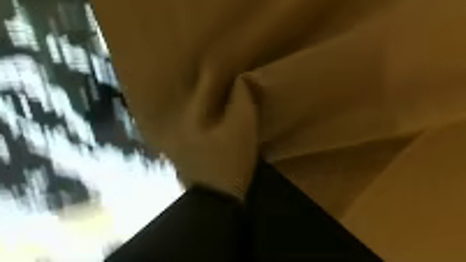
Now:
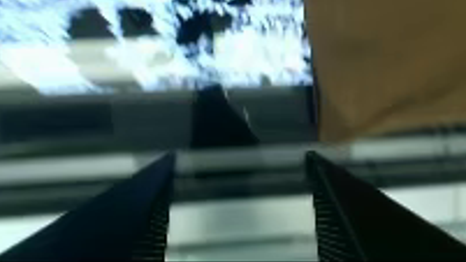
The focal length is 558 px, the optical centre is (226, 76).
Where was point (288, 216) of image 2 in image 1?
out of view
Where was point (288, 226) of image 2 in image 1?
out of view
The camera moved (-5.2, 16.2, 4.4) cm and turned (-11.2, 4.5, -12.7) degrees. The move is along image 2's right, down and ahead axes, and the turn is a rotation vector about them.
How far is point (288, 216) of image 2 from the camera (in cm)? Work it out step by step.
Match in image 1: out of view, so can't triangulate
Depth ≈ 29.6 cm
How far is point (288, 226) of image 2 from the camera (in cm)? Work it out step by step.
Match in image 1: out of view, so can't triangulate
Depth ≈ 29.9 cm
